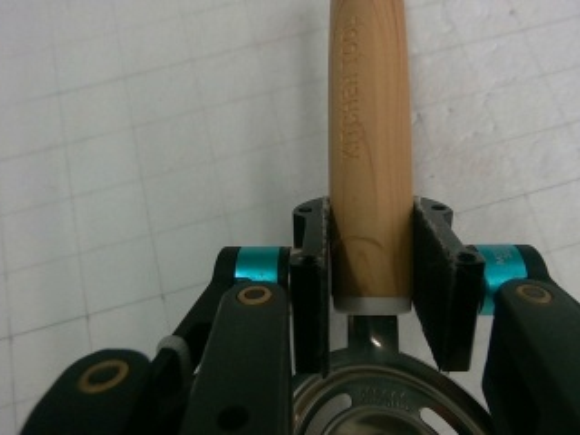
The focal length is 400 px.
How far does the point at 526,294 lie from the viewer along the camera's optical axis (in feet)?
0.199

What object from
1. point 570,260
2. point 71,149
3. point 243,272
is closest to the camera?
point 243,272

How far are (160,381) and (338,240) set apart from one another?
4.7cm

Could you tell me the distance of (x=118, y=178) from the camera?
137 mm

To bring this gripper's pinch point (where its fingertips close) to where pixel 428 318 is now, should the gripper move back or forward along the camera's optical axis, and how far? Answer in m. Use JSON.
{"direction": "back", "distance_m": 0.033}

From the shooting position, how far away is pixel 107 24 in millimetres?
153

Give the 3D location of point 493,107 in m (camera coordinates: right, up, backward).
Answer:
(0.070, 0.038, -0.129)

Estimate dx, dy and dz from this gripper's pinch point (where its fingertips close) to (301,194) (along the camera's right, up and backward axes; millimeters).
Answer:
(-16, 14, -18)

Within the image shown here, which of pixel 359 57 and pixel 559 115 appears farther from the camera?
pixel 559 115

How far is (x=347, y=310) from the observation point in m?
0.086

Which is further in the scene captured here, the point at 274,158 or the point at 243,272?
the point at 274,158

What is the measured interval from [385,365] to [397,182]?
4.0 centimetres

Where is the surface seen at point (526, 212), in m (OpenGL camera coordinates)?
(0.076, 0.001, -0.119)

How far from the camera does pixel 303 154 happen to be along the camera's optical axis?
0.434 feet

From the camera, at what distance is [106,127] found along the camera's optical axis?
142 millimetres

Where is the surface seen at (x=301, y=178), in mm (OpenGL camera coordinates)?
(4, 13, -130)

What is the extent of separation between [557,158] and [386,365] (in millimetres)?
95

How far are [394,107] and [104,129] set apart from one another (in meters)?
0.102

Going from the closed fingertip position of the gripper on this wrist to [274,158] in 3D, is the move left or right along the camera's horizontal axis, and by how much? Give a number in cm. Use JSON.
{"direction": "left", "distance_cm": 2.5}

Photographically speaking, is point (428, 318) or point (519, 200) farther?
point (519, 200)

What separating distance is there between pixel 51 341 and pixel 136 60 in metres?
0.098

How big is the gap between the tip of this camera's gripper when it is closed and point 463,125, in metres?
0.057

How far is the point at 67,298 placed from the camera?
5.09 inches

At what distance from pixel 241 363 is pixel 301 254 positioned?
0.026 metres

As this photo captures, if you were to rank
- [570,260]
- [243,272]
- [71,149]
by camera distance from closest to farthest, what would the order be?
[243,272] → [570,260] → [71,149]

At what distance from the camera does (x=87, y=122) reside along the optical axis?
0.143 meters

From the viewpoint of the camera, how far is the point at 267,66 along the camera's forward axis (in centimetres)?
14.2
